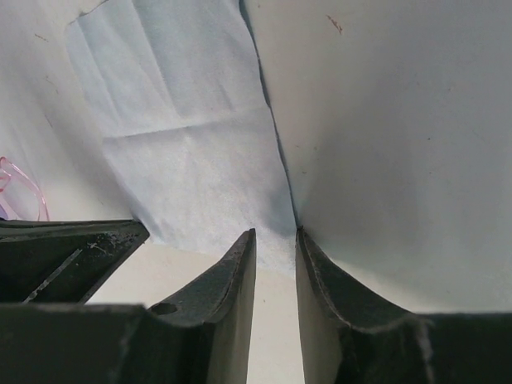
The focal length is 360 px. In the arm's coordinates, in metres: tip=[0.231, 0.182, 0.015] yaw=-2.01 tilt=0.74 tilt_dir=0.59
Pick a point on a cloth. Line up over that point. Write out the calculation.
Cloth: at (163, 55)
Going straight down, the gripper lands at: (286, 231)
Gap right in the picture ≈ -0.067 m
Gap up in the picture ≈ 0.066 m
Picture right, in the arm's axes = (cos(yaw), sin(yaw)) = (cos(-2.01), sin(-2.01)) = (-0.425, -0.905)
Picture up, in the arm's axes = (-sin(yaw), cos(yaw)) = (0.905, -0.425)
Move = gap right × picture right + gap up × picture up = -0.067 × (-0.425, -0.905) + 0.066 × (0.905, -0.425) = (0.088, 0.033) m
Target = tip + move = (0.231, 0.182) + (0.088, 0.033) = (0.319, 0.215) m
Length of the move = √(0.088² + 0.033²) = 0.094 m
Lined up to begin with (within 0.02 m)? 0.094 ≥ 0.02, so no
